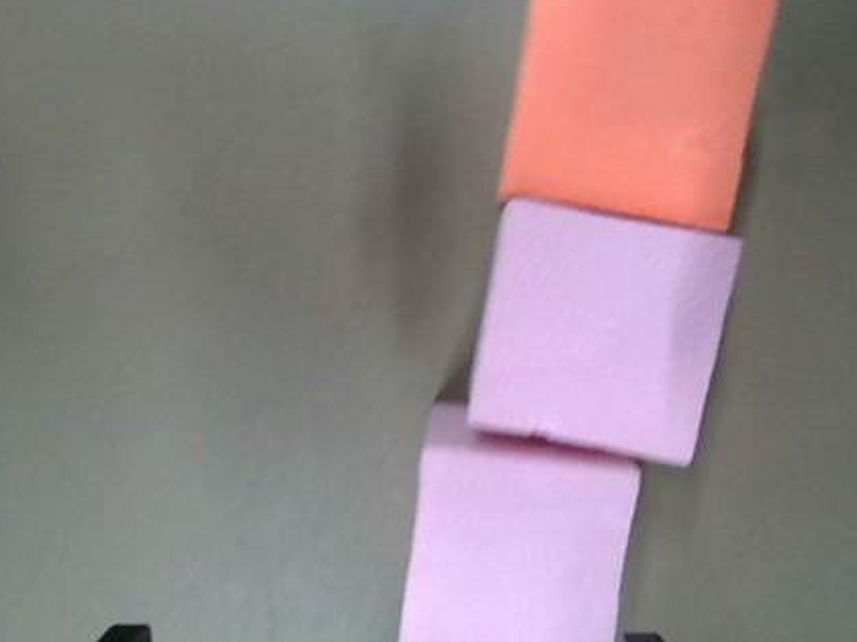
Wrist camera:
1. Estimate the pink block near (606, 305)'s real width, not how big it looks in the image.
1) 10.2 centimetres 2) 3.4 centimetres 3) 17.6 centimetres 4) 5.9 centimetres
4)
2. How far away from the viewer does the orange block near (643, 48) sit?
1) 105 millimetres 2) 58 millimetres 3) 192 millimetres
3)
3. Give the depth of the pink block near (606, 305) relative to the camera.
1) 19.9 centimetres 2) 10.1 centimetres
1)
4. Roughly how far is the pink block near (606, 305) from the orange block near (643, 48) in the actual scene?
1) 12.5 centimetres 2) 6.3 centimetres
2)
